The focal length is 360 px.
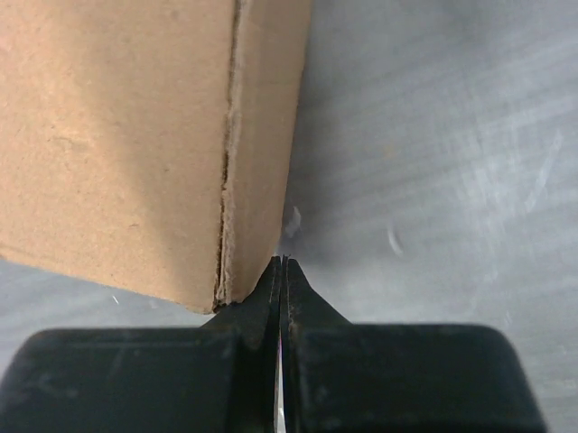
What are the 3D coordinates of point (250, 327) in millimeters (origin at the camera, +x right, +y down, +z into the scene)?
(-7, 23, 77)

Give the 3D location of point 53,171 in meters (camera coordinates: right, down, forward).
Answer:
(-0.071, -0.015, 0.108)

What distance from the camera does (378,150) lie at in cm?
13.1

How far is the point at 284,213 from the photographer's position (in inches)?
5.83

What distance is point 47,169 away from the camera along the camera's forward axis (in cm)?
10.9

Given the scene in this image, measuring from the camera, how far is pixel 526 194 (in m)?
0.127

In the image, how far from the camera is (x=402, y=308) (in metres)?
0.154

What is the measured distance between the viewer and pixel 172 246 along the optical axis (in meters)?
0.099

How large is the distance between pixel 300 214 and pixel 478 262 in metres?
0.073

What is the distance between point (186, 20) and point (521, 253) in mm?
139

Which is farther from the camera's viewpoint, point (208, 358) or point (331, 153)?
point (331, 153)

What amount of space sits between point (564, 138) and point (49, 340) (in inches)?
5.88

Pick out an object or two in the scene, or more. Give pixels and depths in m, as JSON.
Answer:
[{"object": "angled box", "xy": [135, 135], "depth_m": 0.095}]

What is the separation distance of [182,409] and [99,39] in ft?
0.322

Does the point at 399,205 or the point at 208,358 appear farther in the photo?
the point at 399,205

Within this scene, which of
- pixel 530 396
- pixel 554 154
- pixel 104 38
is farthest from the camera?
pixel 554 154

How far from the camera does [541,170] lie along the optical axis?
0.404 ft

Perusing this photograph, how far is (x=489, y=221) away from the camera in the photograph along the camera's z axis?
133 mm
